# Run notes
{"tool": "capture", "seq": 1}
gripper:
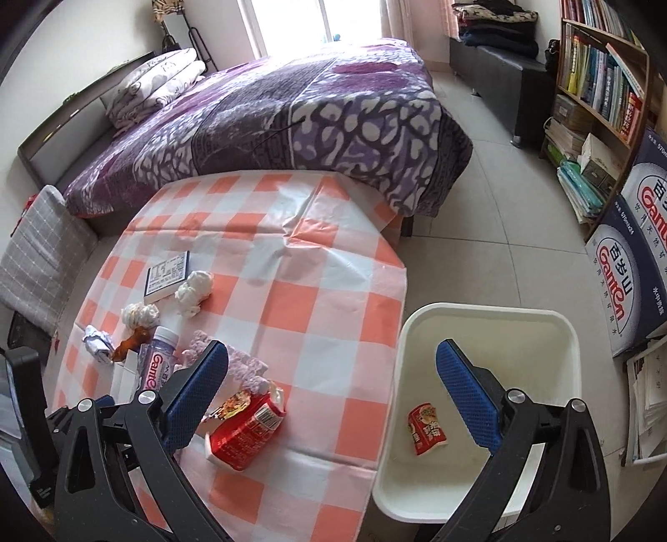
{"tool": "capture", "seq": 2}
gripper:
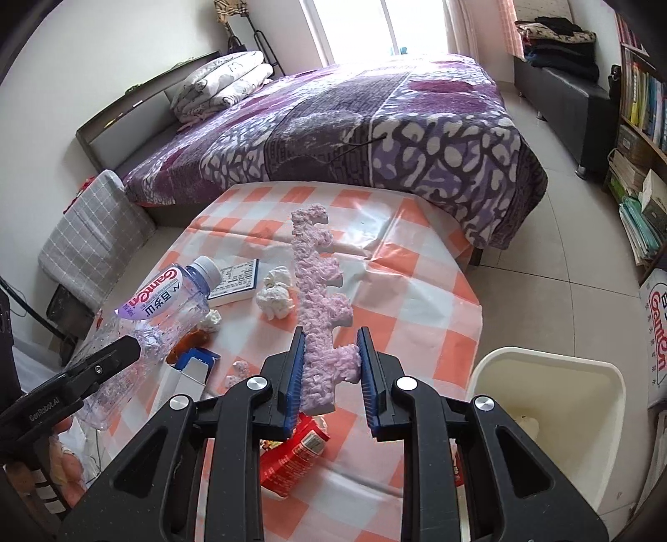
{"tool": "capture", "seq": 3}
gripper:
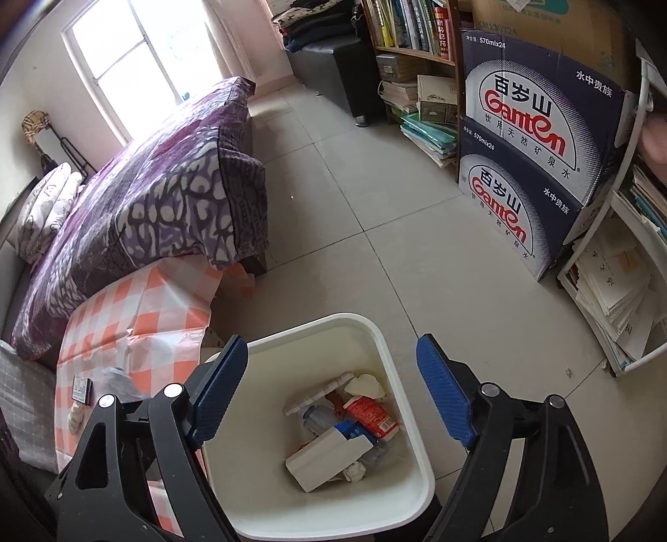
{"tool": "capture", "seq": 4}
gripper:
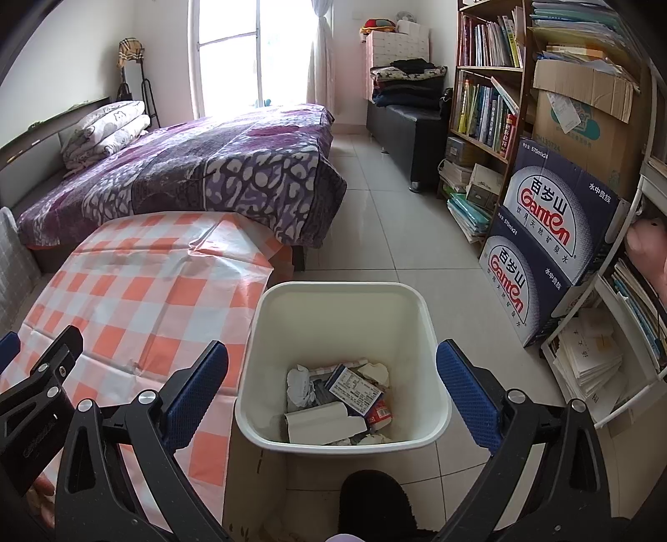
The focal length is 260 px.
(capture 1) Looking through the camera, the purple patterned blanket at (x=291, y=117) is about 42.6 cm away.
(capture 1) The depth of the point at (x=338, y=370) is 23.5 cm.
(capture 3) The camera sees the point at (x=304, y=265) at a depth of 66.2 cm.
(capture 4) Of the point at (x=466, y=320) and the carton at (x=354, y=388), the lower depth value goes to the carton at (x=354, y=388).
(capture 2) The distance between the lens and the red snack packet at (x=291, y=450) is 18.1 cm.
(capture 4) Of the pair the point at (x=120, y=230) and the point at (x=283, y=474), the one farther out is the point at (x=120, y=230).
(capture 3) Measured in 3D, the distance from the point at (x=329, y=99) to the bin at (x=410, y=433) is 143.6 cm.
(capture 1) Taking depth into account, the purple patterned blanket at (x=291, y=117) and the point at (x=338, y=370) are 44.5 cm apart.
